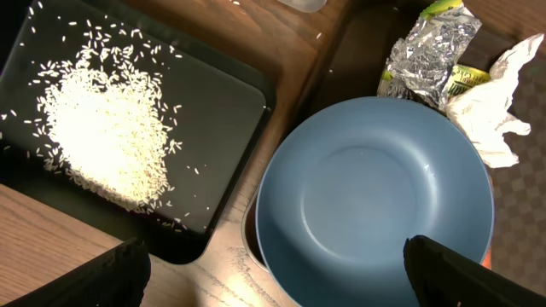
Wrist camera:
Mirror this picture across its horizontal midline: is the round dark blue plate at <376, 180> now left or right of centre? Right.
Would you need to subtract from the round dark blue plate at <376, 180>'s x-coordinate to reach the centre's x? Yes.
